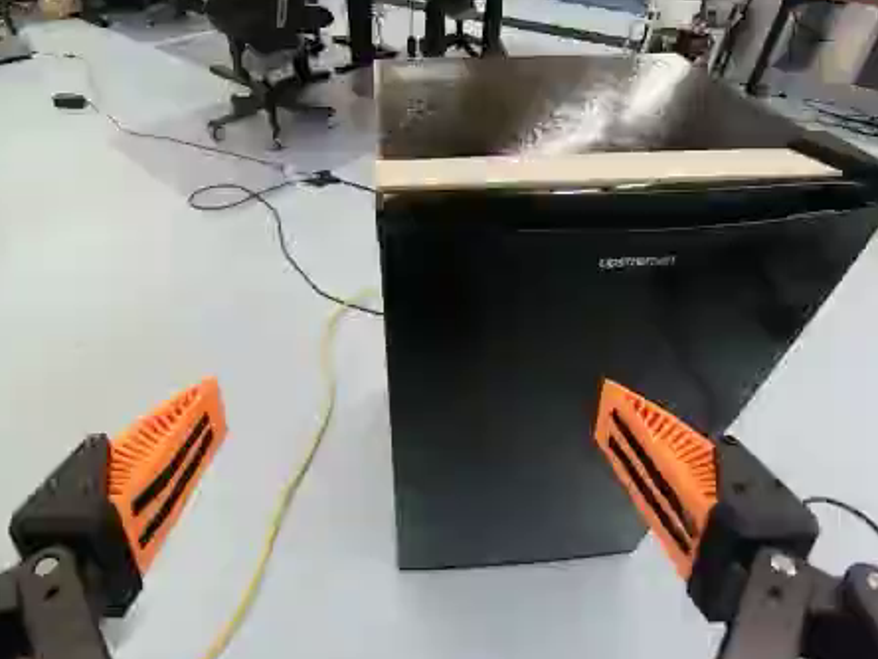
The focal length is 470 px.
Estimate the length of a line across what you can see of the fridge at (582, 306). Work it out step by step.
Physical size ≈ 45.7 cm
Opposite edges: (385, 318), (831, 291)
Size in pixels = √((831 - 385)² + (318 - 291)²) = 447 px
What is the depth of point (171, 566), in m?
0.906
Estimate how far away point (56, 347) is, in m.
1.333
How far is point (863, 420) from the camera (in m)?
1.176
